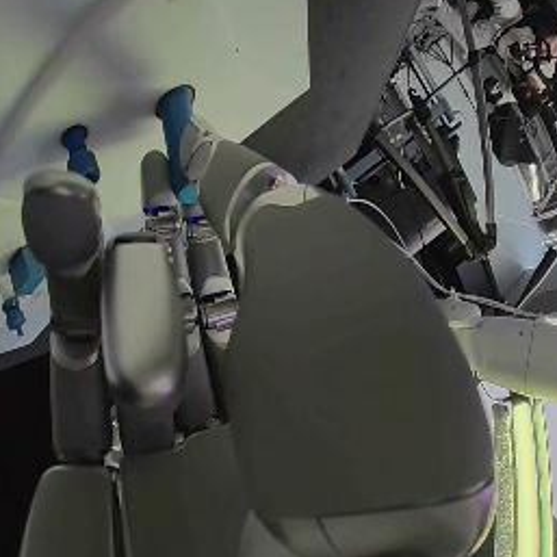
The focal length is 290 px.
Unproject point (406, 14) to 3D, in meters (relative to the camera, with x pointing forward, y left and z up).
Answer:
(0.202, -0.116, 0.185)

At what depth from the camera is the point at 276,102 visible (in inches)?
8.19

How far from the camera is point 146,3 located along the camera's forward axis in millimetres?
77

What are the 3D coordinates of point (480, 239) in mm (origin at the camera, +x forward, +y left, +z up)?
(594, -475, 65)

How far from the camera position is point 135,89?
105mm

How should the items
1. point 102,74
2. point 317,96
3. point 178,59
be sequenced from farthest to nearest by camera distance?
point 317,96, point 178,59, point 102,74

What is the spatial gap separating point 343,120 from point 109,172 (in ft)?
1.012

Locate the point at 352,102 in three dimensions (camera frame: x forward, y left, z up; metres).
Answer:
(0.322, -0.091, 0.169)

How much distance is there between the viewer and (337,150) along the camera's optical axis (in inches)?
18.82

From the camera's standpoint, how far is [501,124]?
2.285 m

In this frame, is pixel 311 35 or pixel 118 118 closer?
pixel 118 118

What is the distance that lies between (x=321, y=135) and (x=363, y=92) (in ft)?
0.230

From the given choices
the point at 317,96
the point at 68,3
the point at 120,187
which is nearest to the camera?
the point at 68,3

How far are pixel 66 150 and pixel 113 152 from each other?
2.8cm

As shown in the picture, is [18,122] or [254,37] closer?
[18,122]

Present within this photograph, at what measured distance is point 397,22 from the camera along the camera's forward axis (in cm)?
20.8

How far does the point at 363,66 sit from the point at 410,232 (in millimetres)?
1307

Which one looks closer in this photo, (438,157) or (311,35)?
(311,35)

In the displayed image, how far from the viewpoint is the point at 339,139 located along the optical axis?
424mm

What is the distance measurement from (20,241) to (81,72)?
0.100 m

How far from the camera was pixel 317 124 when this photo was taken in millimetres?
313

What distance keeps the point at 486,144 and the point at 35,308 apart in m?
0.794

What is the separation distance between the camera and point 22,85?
6.7 cm
